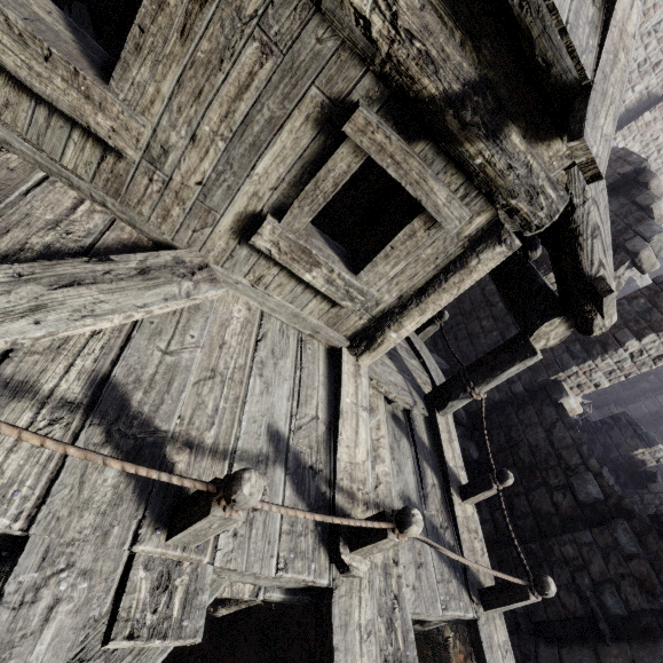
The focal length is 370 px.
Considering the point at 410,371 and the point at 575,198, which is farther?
the point at 410,371

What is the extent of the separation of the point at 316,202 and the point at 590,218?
8.13 ft

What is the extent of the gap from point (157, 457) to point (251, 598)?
1.28 metres

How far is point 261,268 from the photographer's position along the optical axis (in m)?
3.53

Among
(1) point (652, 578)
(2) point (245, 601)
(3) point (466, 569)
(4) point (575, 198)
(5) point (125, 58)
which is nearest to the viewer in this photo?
(5) point (125, 58)

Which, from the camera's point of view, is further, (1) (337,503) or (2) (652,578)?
(2) (652,578)

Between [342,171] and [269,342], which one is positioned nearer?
[342,171]

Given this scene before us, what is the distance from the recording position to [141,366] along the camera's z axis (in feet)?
8.27

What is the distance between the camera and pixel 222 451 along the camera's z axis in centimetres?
271

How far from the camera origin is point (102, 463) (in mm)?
1651

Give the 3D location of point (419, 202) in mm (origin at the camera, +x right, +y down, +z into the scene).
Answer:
(723, -1071, 3030)

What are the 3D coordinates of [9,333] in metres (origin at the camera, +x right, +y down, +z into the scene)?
(-1.79, 0.01, 1.97)

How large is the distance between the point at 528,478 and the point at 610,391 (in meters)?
17.7

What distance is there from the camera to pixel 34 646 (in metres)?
1.59

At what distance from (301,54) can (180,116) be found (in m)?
0.97

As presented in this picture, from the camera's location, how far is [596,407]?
72.3 ft

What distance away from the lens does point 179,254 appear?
3132mm

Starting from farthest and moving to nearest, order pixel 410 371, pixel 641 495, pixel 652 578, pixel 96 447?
pixel 641 495 > pixel 652 578 > pixel 410 371 > pixel 96 447

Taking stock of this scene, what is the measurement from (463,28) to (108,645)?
400 centimetres

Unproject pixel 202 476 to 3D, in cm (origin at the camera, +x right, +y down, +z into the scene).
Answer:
(-89, 99, 250)

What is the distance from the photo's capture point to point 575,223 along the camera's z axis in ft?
11.2

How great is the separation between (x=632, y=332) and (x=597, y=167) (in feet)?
27.7

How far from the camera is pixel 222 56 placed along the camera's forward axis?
238cm
